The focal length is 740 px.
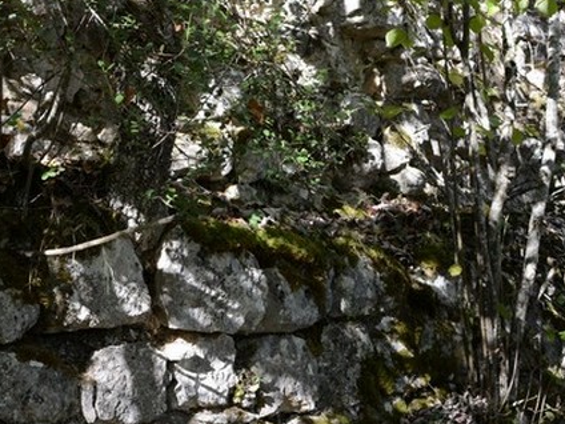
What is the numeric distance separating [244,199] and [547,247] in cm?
234

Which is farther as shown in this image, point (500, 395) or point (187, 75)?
point (500, 395)

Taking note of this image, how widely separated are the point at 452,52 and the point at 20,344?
351cm

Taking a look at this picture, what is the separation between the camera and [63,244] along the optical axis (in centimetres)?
379

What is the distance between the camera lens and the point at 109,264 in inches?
151

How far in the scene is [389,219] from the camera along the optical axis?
5.46 meters

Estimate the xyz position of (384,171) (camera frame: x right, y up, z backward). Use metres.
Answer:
(0.78, 0.31, -5.73)

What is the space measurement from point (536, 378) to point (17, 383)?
345 centimetres

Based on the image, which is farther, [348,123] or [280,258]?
[348,123]

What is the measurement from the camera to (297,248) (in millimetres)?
4535

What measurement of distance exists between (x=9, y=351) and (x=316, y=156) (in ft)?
7.36

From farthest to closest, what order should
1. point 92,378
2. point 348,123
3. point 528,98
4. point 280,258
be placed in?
point 528,98 → point 348,123 → point 280,258 → point 92,378

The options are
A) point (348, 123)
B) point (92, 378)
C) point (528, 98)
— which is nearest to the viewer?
point (92, 378)

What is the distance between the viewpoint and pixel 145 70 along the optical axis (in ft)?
12.7

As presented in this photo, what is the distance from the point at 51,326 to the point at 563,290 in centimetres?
376

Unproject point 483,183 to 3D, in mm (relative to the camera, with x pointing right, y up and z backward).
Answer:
(1444, 210, -5438)

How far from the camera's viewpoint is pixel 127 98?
3911 millimetres

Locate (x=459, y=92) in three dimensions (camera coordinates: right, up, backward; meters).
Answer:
(1.28, 0.87, -5.44)

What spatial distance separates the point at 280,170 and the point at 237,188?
64cm

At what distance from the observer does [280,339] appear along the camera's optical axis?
4.38 m

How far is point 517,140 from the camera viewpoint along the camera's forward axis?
14.6 feet

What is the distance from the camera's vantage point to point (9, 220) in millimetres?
3703

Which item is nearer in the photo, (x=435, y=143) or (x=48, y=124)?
(x=48, y=124)
